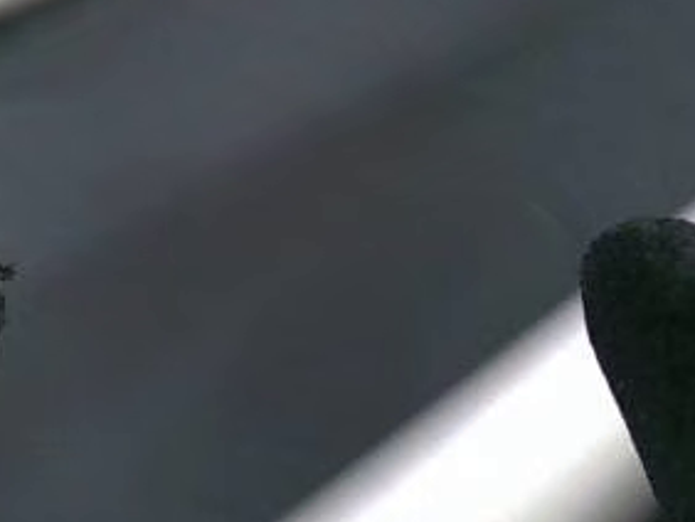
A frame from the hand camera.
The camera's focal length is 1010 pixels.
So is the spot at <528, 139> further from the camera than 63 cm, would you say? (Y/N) N.
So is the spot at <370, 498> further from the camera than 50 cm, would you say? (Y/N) N.
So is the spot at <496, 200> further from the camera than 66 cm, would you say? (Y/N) N.
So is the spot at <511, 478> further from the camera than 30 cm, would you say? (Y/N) N.
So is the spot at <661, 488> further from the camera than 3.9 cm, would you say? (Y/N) Y.
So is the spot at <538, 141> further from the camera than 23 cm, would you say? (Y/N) Y.
